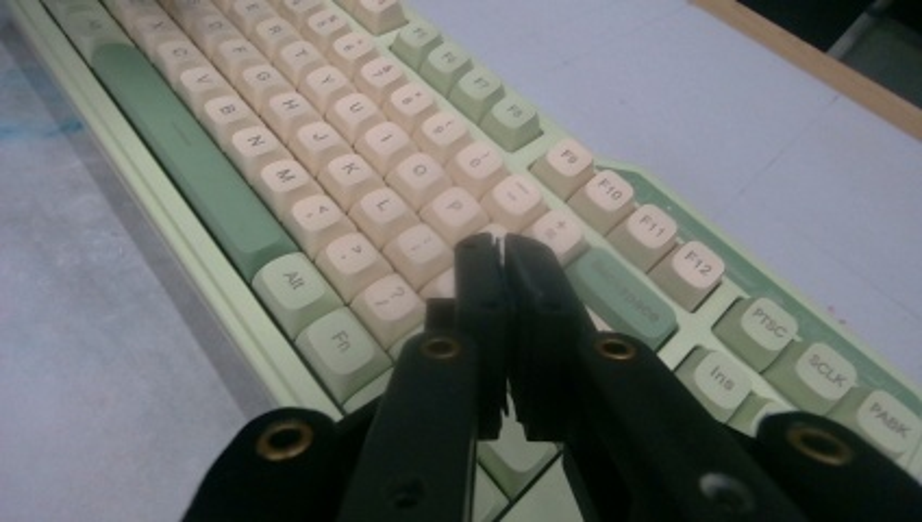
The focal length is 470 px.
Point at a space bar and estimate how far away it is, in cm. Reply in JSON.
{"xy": [248, 233], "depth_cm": 14.1}
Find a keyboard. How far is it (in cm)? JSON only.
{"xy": [320, 144], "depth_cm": 16.3}
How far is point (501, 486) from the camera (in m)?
0.12
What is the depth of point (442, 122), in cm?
17.4
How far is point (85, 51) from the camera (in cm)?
17.7
